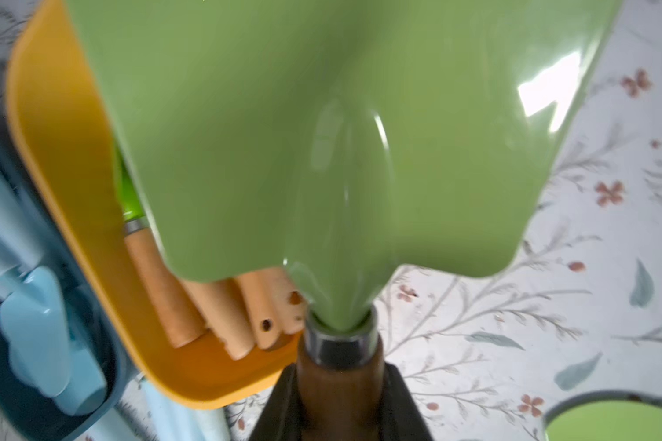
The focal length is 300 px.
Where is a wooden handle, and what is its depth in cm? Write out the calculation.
Pixel: (182, 321)
Opposite edges: (139, 230), (191, 341)
Span in the image = √((191 - 139)² + (341 - 230)²) = 123 px
Real span ≈ 7.7 cm
Distance from the camera = focal length · real span / span in the image = 300 · 7.7 / 123 = 18.8 cm
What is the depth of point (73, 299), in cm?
23.9
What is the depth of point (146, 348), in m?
0.190
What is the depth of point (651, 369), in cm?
17.3
